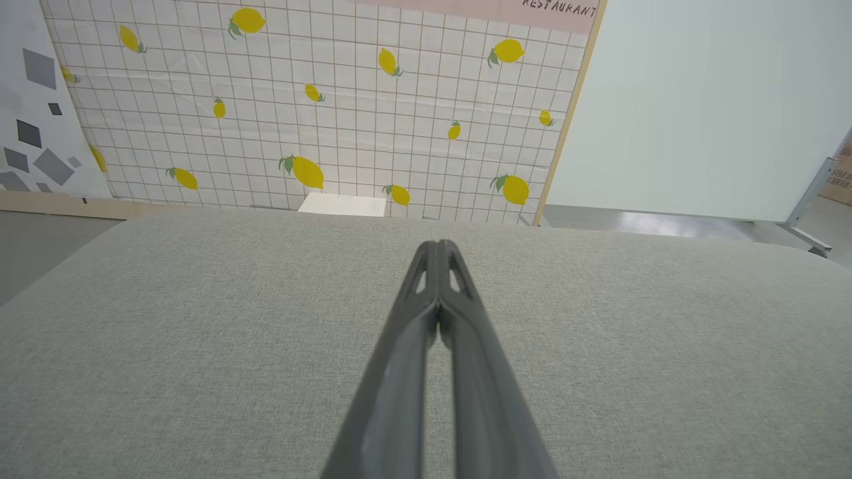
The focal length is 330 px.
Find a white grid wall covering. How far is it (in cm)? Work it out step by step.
Position in the image: (371, 134)
Endpoints: (70, 91), (564, 120)
Size in pixels = √((564 - 70)² + (120 - 91)²) = 495 px
Actual size ≈ 118.3 cm
Depth = focal length · actual size / size in pixels = 330 · 118.3 / 495 = 78.9 cm
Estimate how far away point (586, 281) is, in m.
0.333
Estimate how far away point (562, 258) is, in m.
0.367
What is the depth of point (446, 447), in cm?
18.9
